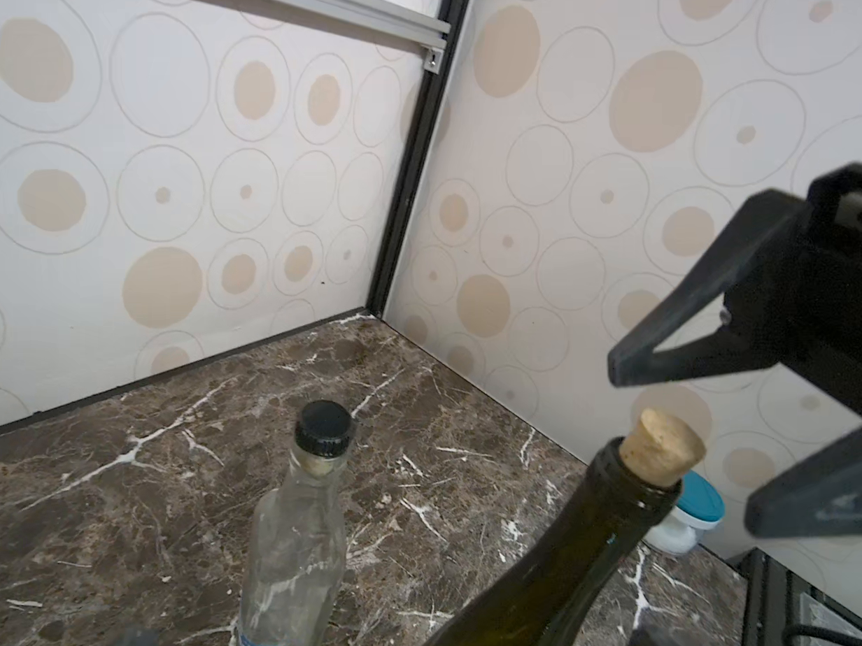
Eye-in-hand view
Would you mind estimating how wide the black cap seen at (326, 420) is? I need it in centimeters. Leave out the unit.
2.7
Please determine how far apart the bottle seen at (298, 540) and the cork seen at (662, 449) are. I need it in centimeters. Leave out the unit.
18.2
